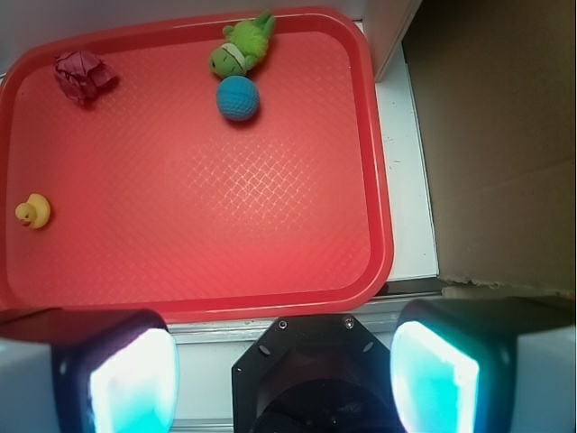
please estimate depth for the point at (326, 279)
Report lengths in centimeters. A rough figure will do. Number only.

31

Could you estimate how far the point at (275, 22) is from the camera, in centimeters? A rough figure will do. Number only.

32

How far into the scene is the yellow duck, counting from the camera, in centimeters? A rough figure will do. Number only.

31

